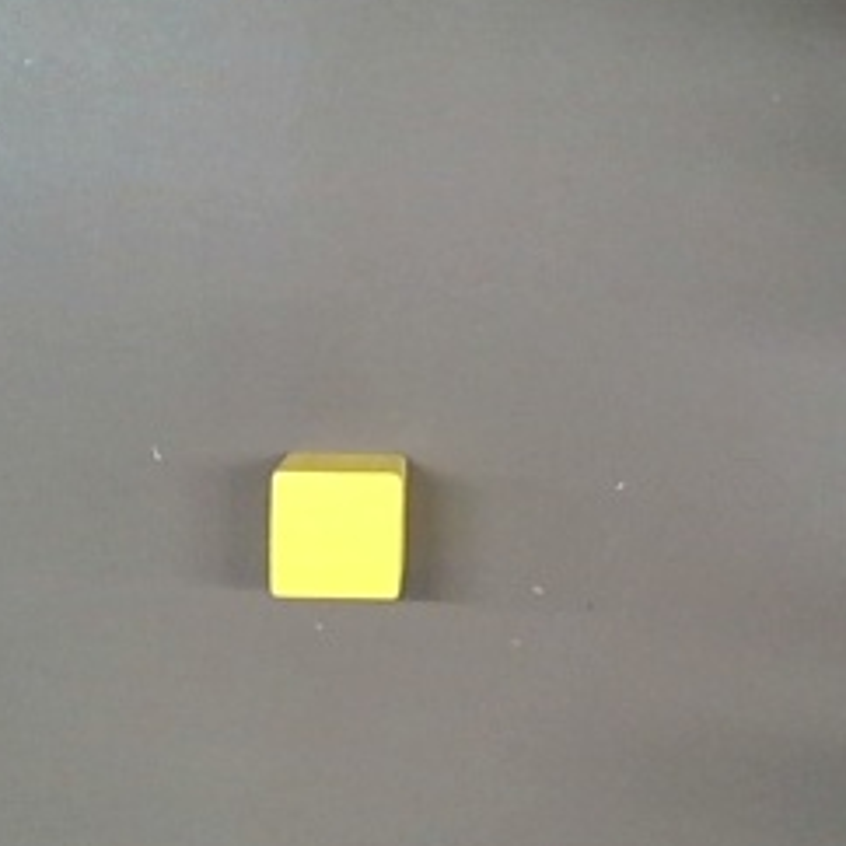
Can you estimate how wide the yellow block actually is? roughly 5.3 cm
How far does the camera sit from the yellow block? 51.7 cm.
